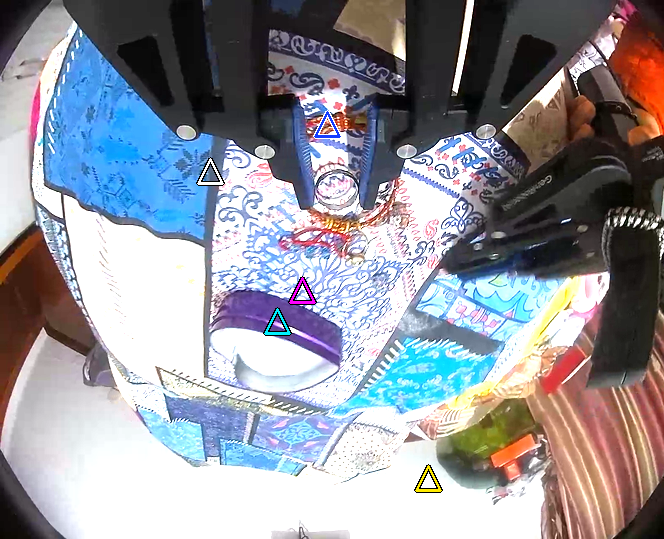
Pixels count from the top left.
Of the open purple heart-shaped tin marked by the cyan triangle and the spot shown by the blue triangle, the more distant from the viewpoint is the open purple heart-shaped tin marked by the cyan triangle.
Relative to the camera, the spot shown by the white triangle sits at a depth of eleven centimetres.
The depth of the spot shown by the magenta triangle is eighteen centimetres.
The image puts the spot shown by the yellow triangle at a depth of one hundred seventeen centimetres.
